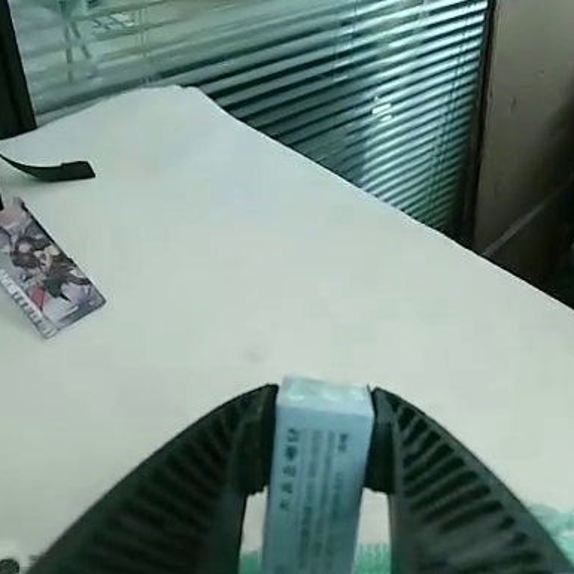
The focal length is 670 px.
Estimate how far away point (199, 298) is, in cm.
46.9
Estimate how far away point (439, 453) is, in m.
0.112
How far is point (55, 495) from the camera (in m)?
0.356
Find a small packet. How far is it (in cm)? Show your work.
Pixel: (9, 242)
Opposite edges: (3, 285), (55, 241)
Span in the image = sqrt((55 - 3)^2 + (285 - 241)^2) = 68 px
Physical span: about 4.5 cm
Depth = focal length * physical span / span in the image = 670 * 4.5 / 68 = 44.3 cm
